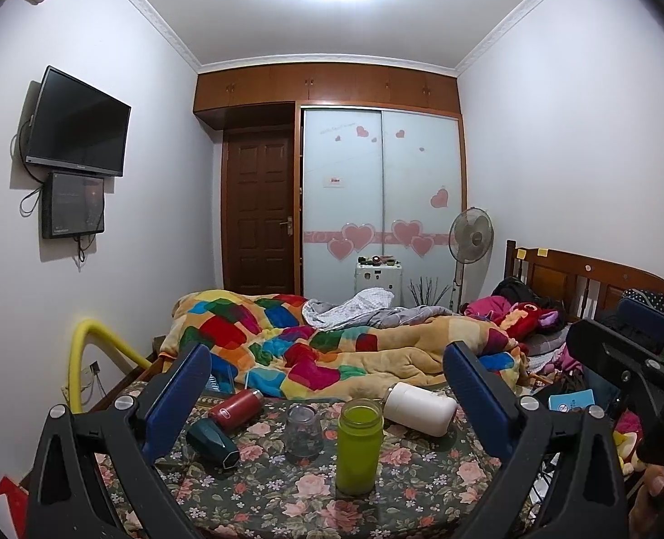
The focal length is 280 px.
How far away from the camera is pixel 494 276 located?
193.5 centimetres

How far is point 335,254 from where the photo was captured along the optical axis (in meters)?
2.431

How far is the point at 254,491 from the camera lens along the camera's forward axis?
1.101ft

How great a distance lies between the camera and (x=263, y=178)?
9.432 ft

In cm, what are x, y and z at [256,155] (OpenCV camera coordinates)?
(-82.7, -125.8, 283.0)

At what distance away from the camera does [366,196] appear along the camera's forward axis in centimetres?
235.1

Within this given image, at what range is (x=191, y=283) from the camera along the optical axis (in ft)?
7.917

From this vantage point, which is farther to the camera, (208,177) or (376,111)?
(208,177)

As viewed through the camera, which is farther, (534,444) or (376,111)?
(376,111)

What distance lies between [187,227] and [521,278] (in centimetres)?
273.2

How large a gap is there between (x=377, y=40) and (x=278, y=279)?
2.626m

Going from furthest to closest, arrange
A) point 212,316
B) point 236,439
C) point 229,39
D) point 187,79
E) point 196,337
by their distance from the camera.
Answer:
point 187,79, point 229,39, point 212,316, point 196,337, point 236,439

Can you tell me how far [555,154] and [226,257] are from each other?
3176 mm

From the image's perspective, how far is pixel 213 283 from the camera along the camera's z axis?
9.821 ft

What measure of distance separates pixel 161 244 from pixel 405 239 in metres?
2.036

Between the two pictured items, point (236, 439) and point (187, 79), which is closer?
point (236, 439)

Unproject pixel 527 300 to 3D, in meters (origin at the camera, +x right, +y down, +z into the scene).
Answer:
(1.042, 0.171, 1.218)

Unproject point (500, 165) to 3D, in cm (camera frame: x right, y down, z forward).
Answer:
(128.2, -78.1, 172.3)

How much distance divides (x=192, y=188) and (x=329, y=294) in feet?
5.410

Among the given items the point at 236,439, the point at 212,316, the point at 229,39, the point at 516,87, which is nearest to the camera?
the point at 236,439

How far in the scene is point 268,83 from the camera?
82.61 inches

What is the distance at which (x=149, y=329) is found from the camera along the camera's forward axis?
1.640 meters

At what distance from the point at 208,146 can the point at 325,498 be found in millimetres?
3172
